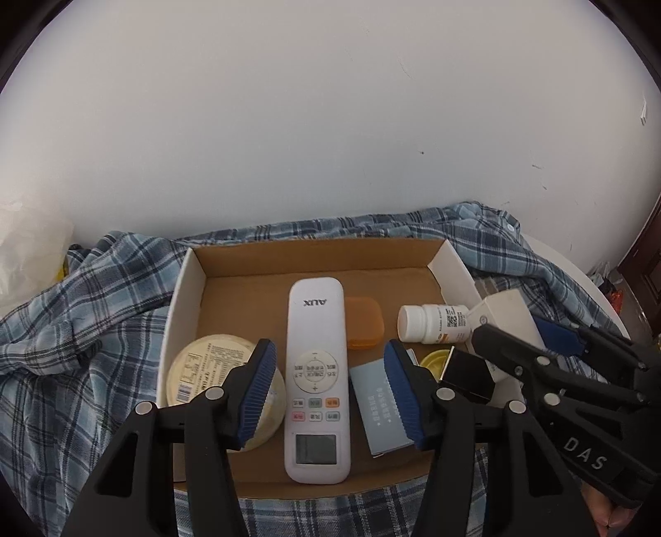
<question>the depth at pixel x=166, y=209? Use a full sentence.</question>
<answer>Measured from the camera, pixel x=166, y=209 is 9.1in away.</answer>
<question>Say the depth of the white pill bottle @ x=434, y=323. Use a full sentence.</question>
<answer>From the viewpoint of this photo, the white pill bottle @ x=434, y=323 is 7.1in away.</answer>
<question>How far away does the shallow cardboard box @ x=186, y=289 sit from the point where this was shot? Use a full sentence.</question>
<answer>The camera sees the shallow cardboard box @ x=186, y=289 at a depth of 6.9in.</answer>
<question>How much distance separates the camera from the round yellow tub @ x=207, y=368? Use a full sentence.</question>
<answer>From the lens, the round yellow tub @ x=207, y=368 is about 4.8in away.</answer>
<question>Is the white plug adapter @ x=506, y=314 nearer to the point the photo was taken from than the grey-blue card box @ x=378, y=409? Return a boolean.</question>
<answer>true</answer>
